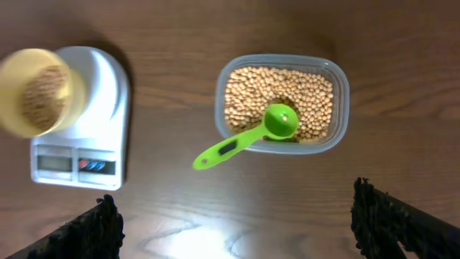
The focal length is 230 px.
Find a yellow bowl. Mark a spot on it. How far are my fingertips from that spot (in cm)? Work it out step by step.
Where the fingertips would meet: pixel (227, 214), depth ~ 9.5 cm
Yellow bowl: pixel (21, 67), depth ~ 32.0 cm
Forward = object depth - fingertip depth = 32.0 - 9.5 = 22.5 cm
Right of the fingertips ~ -28.5 cm
Down from the fingertips ~ -11.9 cm
Total distance = sqrt(forward**2 + right**2 + down**2) = sqrt(22.5**2 + (-28.5)**2 + (-11.9)**2) = 38.2 cm
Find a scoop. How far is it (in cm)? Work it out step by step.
Location: (278, 126)
Opposite edges: (208, 148), (296, 115)
Apparent size = sqrt((296 - 208)**2 + (148 - 115)**2) = 94 px
True size ~ 12.0 cm
Depth = focal length * true size / apparent size = 230 * 12.0 / 94 = 29.4 cm
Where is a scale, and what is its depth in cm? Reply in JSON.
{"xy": [77, 153], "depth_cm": 36.7}
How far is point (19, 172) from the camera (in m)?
0.400
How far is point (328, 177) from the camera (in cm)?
34.6
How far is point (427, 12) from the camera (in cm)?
34.1
